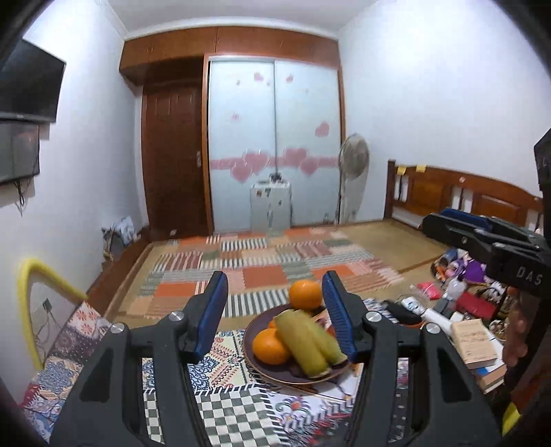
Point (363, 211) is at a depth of 7 ft.
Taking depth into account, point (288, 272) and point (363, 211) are 5 ft apart.
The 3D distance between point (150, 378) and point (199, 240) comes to 4 ft.
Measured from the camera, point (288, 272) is 3 ft away.
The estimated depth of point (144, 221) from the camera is 8 ft.
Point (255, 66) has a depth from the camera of 6 ft.
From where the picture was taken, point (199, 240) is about 4 ft away.
